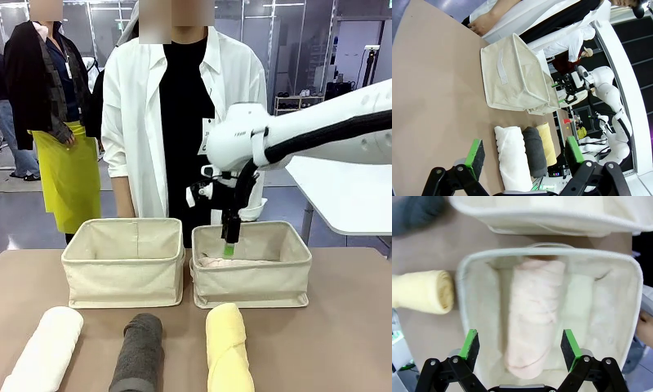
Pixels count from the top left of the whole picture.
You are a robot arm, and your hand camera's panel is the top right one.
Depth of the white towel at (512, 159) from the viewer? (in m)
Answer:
roughly 0.386m
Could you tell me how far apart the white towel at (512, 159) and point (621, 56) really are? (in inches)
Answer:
roughly 166.6in
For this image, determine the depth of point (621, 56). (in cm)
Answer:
roughly 329.0cm
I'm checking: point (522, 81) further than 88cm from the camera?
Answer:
no
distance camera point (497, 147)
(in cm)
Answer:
roughly 41.4cm
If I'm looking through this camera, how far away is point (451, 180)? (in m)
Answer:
roughly 0.084m
